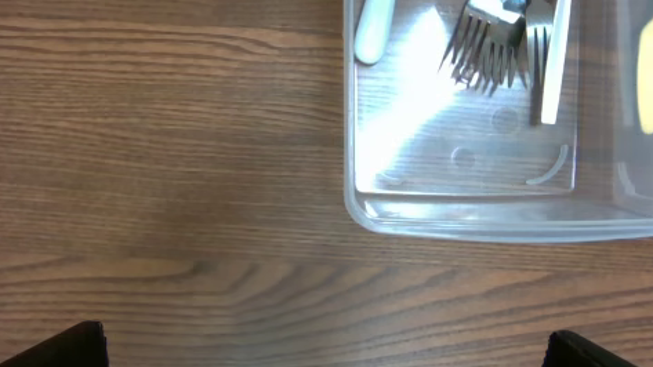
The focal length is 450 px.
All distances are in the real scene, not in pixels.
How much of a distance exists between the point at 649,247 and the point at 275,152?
0.912 feet

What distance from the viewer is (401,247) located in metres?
0.31

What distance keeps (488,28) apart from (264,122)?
0.544 ft

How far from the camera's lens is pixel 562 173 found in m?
0.32

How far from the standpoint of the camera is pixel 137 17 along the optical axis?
0.30 m

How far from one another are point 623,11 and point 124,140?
35.9 centimetres

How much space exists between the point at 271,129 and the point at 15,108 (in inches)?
6.81

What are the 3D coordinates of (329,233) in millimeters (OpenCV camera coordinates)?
(2, 35, 312)

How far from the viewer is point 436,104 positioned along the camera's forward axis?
12.27 inches

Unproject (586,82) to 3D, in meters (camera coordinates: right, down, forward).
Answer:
(0.183, -0.072, 0.315)

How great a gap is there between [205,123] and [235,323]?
140mm

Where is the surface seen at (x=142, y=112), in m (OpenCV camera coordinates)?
(-0.125, -0.048, 0.305)

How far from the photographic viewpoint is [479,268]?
0.32m

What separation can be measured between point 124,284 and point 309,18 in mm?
223

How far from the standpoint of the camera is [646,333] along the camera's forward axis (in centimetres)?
32.3

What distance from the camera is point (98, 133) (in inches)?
11.97

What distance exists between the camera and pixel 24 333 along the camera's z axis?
12.07 inches

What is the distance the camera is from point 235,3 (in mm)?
304
